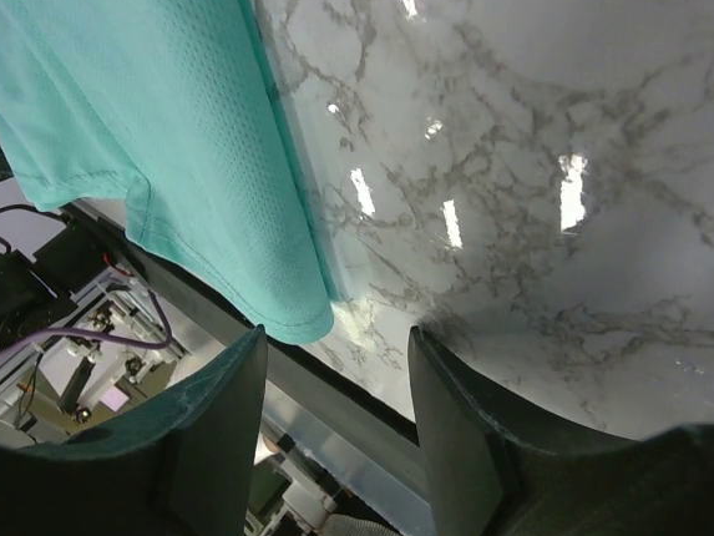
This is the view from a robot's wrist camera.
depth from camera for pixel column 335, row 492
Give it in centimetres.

approximately 98.2 centimetres

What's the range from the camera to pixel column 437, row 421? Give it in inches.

approximately 4.2 inches

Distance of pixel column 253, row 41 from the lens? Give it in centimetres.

approximately 9.8 centimetres

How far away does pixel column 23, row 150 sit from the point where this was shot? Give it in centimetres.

approximately 21.6 centimetres

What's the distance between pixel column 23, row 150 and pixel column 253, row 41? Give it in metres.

approximately 0.177 metres

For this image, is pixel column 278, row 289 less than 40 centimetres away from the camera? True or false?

true

